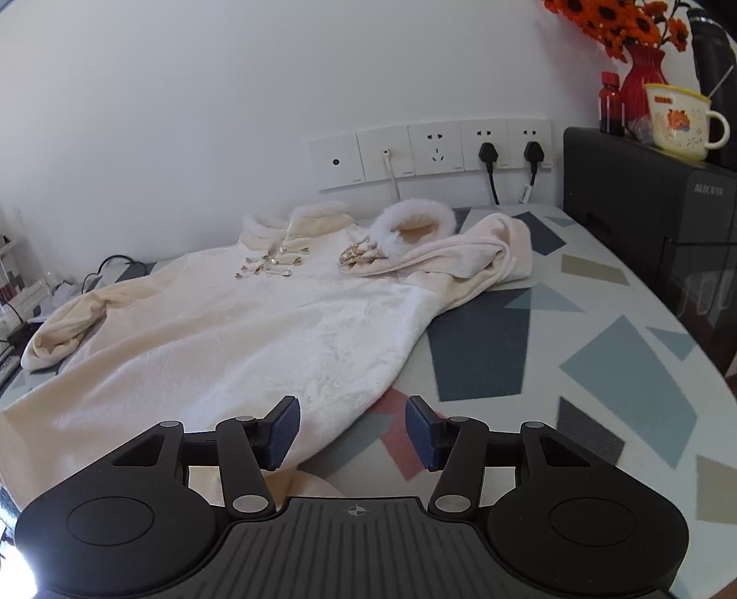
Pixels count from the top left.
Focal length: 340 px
Of the cream garment @ x=258, y=332 and the spot at pixel x=566, y=443, the lower depth value goes to the spot at pixel x=566, y=443.
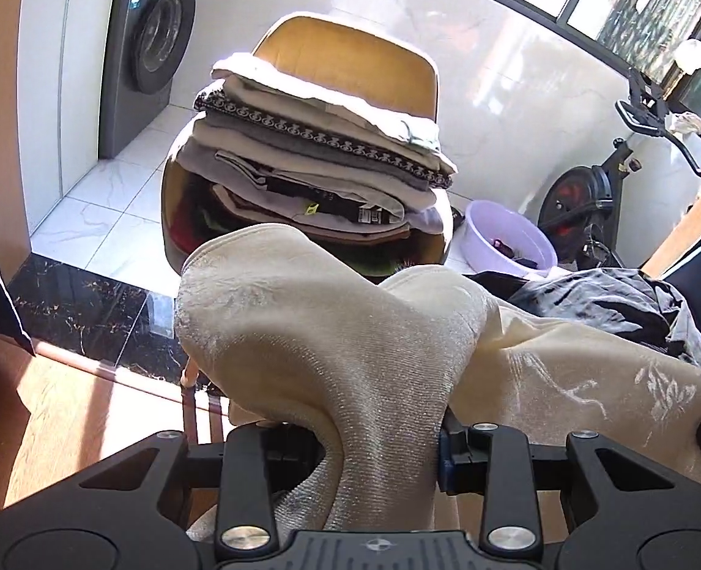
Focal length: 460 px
Of the tan chair @ x=351, y=59 and the cream garment @ x=351, y=359, the lower depth value goes to the cream garment.
